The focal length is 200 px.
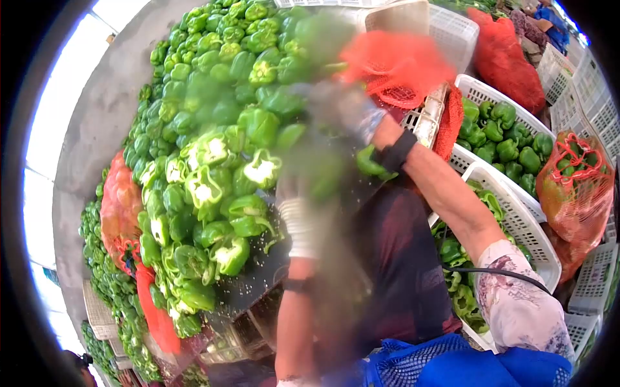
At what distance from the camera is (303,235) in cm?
35.9

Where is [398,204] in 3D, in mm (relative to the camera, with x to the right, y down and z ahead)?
(123, 7, 332)

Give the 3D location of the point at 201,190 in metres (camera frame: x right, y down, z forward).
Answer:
(-0.280, -0.021, 0.379)

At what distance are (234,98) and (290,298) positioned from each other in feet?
2.047

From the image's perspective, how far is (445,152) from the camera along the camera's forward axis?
0.437 m

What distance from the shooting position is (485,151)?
0.478 metres

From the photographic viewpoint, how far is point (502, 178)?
38.0cm

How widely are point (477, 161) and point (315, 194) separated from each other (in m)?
0.440

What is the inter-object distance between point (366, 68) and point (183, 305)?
2.694 ft

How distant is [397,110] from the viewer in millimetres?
441

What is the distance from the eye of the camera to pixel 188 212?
42.2 centimetres

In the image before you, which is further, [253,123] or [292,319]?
[253,123]

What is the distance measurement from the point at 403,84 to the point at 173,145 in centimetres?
83.6

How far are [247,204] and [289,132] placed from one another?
0.200 metres

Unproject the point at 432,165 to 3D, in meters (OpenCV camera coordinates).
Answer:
(0.146, -0.048, 0.245)

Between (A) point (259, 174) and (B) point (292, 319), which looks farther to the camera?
(A) point (259, 174)

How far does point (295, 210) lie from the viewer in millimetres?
353

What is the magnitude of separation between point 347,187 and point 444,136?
0.993 ft

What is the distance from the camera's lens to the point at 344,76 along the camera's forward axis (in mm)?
405

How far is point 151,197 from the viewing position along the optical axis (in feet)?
1.411
